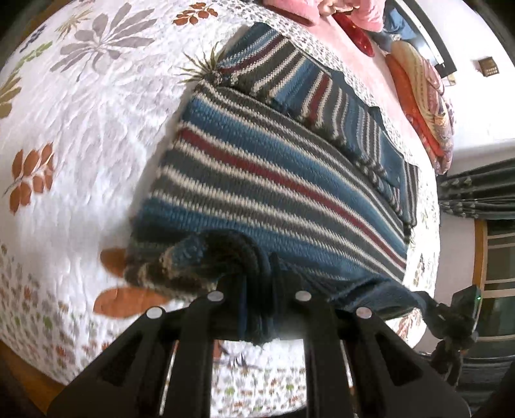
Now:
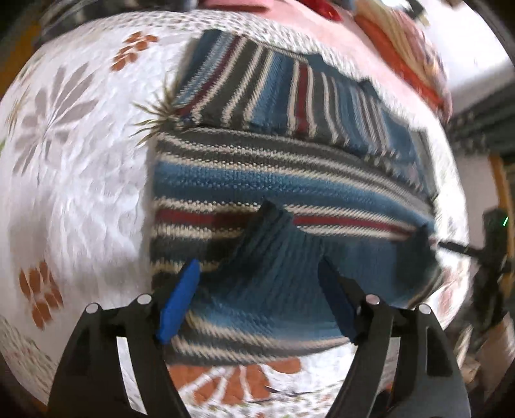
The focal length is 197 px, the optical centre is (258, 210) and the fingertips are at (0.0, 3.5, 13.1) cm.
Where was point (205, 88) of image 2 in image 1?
[246, 63]
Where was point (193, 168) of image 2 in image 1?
[219, 113]
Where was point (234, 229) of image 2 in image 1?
[237, 169]
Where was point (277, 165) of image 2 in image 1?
[283, 137]
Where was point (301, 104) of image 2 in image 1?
[316, 102]
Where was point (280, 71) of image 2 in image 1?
[306, 74]
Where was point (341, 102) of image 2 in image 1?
[348, 113]
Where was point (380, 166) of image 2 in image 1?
[368, 175]
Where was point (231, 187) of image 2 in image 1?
[244, 137]
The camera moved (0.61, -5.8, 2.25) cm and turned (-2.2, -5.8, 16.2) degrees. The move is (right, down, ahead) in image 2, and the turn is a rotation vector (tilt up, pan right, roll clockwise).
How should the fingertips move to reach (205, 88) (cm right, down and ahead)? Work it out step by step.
Same point in image 1: (246, 63)
Lens distortion: too large to triangulate
Depth by eye ≈ 17.0 cm
Right of the camera ≈ -5.5 cm
Down from the camera ≈ -12.6 cm
Offset = (right, down, depth) − fingertips = (-5.5, -12.6, 17.0) − (0.0, 3.5, 13.1) = (-5.5, -16.1, 3.9) cm
Between the fingers? no
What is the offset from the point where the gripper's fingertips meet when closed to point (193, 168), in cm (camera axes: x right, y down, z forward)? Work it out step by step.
Same point in image 1: (219, 113)
Lens distortion: too large to triangulate
Depth by eye ≈ 15.9 cm
Right of the camera ≈ -5.5 cm
Down from the camera ≈ -3.6 cm
Offset = (right, down, depth) − fingertips = (-5.5, -3.6, 15.9) − (0.0, 3.5, 13.1) = (-5.5, -7.1, 2.8) cm
Between the fingers? no
